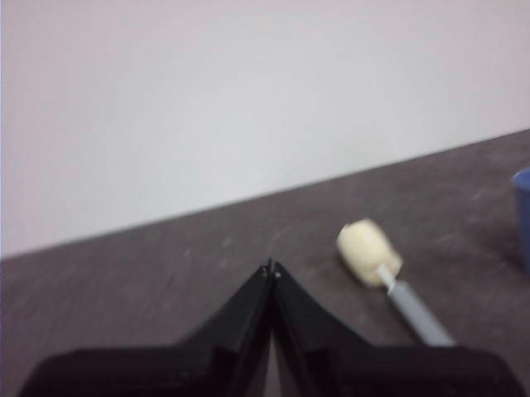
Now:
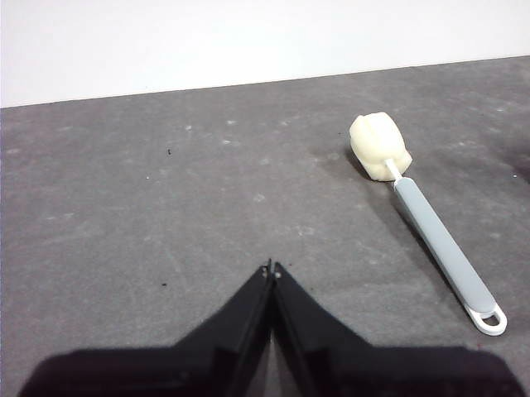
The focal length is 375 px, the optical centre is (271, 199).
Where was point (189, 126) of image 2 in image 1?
[187, 253]
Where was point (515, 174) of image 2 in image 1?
[503, 264]
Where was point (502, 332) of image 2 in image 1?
out of view
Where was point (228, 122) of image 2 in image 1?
[224, 243]
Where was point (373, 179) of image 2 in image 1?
[368, 287]
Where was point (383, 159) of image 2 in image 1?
[375, 265]
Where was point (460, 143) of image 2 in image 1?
[445, 237]
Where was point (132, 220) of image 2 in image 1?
hidden
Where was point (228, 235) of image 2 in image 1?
hidden
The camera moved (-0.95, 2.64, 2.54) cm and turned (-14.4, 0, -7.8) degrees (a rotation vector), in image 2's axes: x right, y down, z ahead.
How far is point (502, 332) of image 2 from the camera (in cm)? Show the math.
In image 1: out of view, so can't triangulate
Depth ≈ 24.4 cm
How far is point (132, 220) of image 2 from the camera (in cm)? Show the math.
In image 1: hidden, so can't triangulate
Depth ≈ 37.1 cm
